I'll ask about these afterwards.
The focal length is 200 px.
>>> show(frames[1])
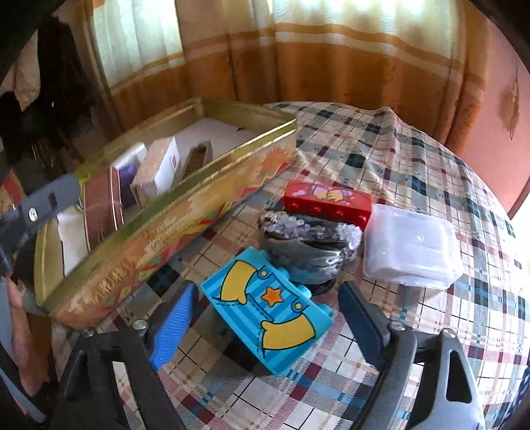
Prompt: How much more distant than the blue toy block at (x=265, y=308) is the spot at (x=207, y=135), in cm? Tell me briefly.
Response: That's about 15.7 cm.

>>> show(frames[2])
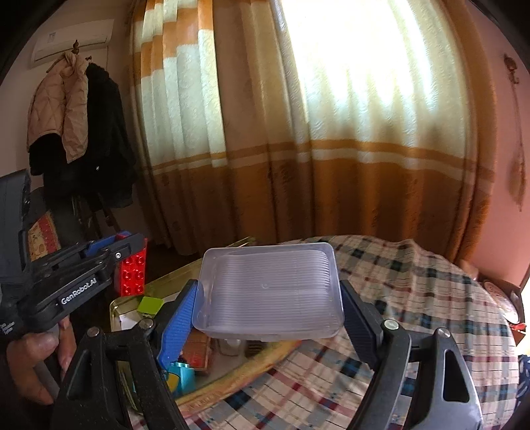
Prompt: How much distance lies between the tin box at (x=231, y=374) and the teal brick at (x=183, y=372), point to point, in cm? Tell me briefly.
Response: roughly 5.6 cm

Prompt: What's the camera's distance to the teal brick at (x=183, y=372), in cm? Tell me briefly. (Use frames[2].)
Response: 15.6 cm from the camera.

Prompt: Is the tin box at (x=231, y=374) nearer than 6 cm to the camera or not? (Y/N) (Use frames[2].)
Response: N

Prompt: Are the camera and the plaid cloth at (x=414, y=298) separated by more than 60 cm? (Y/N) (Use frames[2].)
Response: N

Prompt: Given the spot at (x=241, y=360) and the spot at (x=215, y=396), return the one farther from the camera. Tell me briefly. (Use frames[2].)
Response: The spot at (x=241, y=360) is the more distant one.

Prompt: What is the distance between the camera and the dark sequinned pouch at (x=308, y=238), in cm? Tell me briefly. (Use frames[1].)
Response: That's 11.4 cm.

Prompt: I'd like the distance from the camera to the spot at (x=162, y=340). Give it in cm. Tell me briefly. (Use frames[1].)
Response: I'd estimate 6.6 cm.

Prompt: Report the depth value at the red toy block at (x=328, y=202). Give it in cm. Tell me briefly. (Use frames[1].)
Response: 13.1 cm from the camera.

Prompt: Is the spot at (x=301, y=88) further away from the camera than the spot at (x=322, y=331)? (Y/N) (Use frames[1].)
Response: Y

